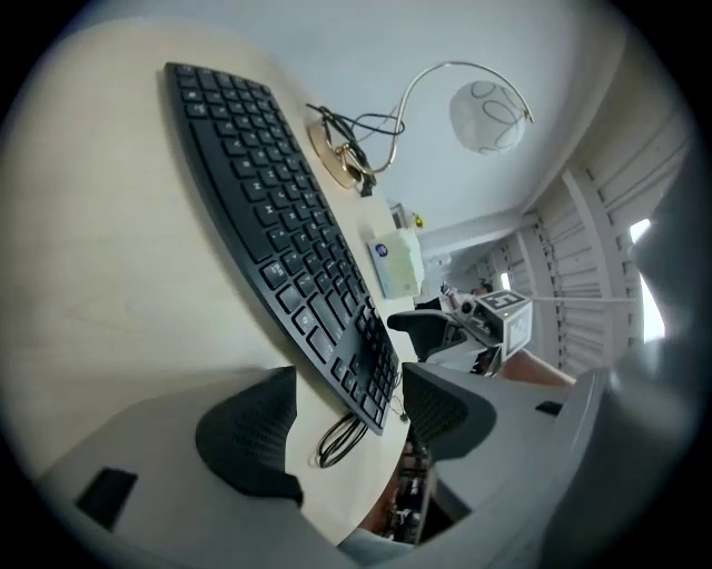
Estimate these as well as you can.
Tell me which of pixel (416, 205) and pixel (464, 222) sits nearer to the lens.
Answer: pixel (416, 205)
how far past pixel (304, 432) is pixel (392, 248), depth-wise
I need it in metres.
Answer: 0.20
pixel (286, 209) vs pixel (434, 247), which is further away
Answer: pixel (434, 247)
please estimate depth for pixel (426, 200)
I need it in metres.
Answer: 1.75
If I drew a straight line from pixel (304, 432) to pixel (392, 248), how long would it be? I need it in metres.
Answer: 0.30
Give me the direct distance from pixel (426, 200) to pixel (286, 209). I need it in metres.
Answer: 2.05
